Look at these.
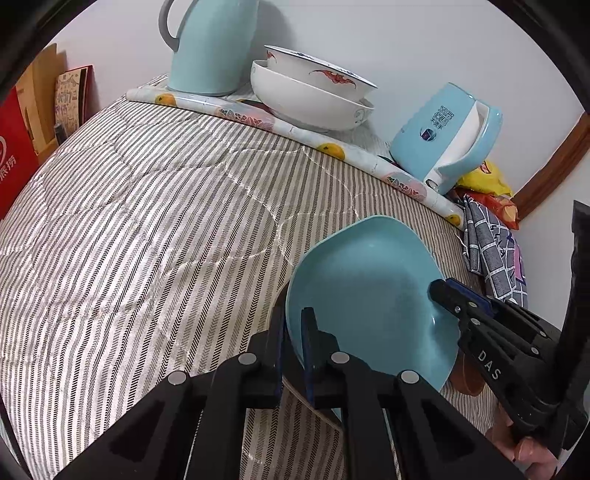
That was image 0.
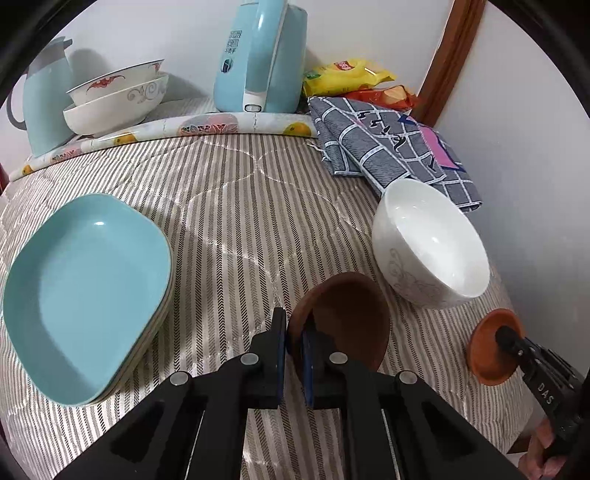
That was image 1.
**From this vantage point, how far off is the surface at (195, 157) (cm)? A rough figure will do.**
23 centimetres

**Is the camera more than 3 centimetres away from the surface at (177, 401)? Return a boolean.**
true

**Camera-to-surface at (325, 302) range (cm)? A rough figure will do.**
13 centimetres

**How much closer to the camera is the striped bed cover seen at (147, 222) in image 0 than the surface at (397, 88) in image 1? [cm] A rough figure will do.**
11 centimetres

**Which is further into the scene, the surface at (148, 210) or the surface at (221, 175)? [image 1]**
the surface at (221, 175)

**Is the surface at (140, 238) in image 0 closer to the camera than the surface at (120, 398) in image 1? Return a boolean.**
false

